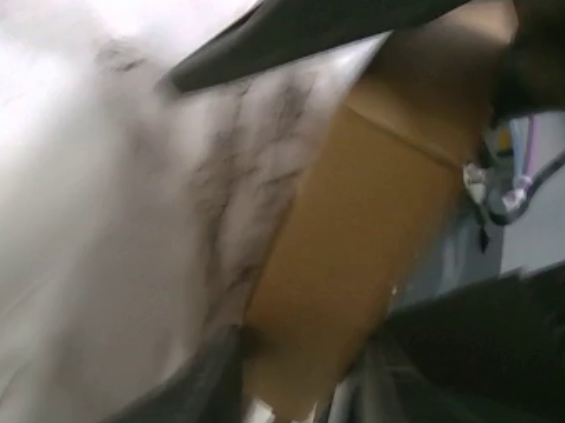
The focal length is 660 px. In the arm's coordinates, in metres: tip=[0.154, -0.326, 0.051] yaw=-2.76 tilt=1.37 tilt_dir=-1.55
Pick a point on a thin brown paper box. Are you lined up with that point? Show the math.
Thin brown paper box: at (382, 184)
Going straight down, the gripper lands at: (304, 341)
Gap right in the picture ≈ -0.026 m, ignoring height (the point only appears right of the landing spot because of the viewpoint)
Gap up in the picture ≈ 0.022 m
Picture right, in the arm's axes = (cos(yaw), sin(yaw)) = (cos(-2.76), sin(-2.76)) = (-0.928, -0.372)
Picture up, in the arm's axes = (-sin(yaw), cos(yaw)) = (0.372, -0.928)
Move = gap right × picture right + gap up × picture up = -0.026 × (-0.928, -0.372) + 0.022 × (0.372, -0.928) = (0.032, -0.011) m
Target = tip + move = (0.154, -0.326) + (0.032, -0.011) = (0.186, -0.337) m
Distance to move = √(0.032² + (-0.011)²) = 0.034 m
Lined up (within 0.02 m)? 0.034 ≥ 0.02, so no
